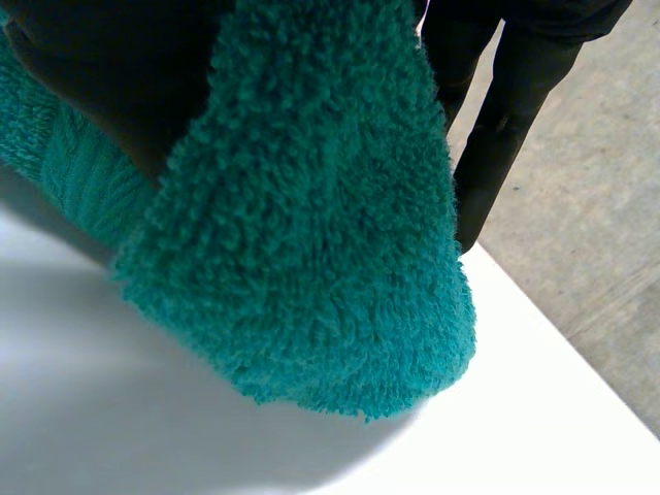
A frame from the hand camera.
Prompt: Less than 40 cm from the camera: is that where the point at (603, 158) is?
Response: Nope

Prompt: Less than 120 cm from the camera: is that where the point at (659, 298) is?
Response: Yep

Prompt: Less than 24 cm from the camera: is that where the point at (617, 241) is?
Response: Nope

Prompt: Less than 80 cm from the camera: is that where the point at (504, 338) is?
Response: Yep

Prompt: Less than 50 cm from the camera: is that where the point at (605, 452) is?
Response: Yep

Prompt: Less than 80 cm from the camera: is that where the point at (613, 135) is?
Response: Yep

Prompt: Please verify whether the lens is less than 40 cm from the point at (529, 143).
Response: Nope

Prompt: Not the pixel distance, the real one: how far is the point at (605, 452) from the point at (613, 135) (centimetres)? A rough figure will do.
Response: 45

